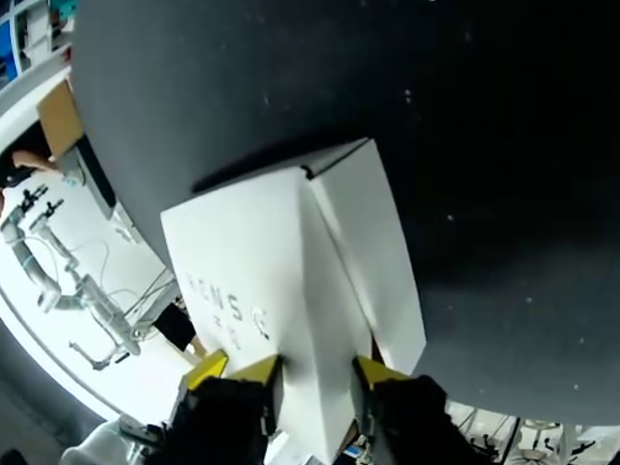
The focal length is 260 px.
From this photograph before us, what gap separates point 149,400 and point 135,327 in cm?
202.0

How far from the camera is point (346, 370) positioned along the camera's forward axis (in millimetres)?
101

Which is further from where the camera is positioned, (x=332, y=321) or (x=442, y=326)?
(x=442, y=326)

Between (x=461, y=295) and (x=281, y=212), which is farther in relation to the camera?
(x=461, y=295)

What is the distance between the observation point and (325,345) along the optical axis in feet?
0.302

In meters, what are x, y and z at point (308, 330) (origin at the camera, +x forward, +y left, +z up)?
(0.088, 0.001, -0.035)

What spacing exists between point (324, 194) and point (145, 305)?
2.219 meters

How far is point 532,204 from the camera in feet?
0.221

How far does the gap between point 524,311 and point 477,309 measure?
0.089 feet

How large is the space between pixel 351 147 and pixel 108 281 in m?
3.448

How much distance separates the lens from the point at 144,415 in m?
2.243

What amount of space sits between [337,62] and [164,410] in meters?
3.950

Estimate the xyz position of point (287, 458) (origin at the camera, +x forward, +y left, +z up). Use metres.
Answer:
(4.005, 0.541, -4.877)

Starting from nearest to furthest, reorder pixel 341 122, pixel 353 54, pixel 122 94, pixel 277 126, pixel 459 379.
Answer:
pixel 353 54, pixel 341 122, pixel 277 126, pixel 459 379, pixel 122 94

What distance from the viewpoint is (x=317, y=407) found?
96 millimetres

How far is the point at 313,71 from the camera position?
92 mm

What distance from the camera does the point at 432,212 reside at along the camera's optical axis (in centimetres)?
9.9

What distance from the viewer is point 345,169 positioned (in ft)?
0.284

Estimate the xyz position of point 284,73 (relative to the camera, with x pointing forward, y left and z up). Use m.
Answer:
(0.099, 0.011, 0.071)

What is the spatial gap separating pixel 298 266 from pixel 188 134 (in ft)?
0.502

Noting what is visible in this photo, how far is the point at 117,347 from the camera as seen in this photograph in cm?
119.8

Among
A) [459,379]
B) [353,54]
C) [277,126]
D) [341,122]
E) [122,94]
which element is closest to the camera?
[353,54]

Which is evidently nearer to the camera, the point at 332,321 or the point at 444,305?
the point at 332,321
